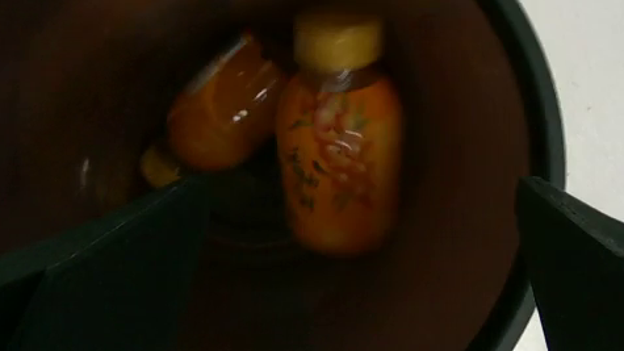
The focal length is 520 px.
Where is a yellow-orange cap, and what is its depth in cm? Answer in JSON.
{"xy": [338, 41], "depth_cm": 23.3}
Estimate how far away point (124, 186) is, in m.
0.265
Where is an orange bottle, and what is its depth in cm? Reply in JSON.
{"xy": [340, 113], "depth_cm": 23.4}
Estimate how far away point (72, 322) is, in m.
0.086
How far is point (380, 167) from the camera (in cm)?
24.4
